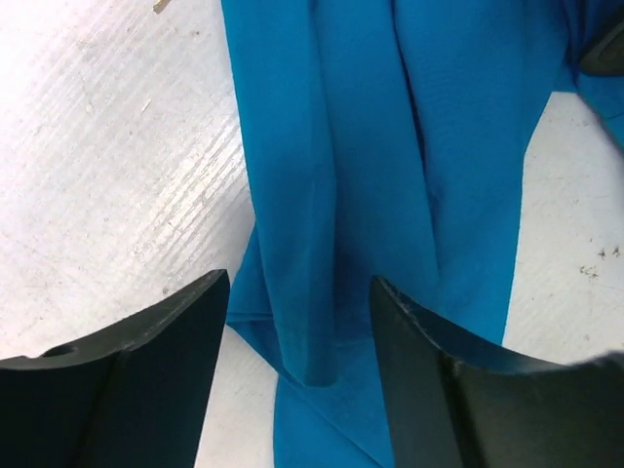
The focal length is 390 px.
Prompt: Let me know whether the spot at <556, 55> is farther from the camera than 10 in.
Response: No

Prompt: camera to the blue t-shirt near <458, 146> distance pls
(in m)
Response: Approximately 0.152 m.

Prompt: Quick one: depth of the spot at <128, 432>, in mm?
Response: Maybe 73 mm.

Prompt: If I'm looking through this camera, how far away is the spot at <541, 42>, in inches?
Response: About 6.2 in.

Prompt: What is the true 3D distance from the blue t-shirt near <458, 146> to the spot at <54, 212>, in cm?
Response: Around 17.4 cm, point to point.

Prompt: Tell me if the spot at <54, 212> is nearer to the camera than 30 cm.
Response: Yes

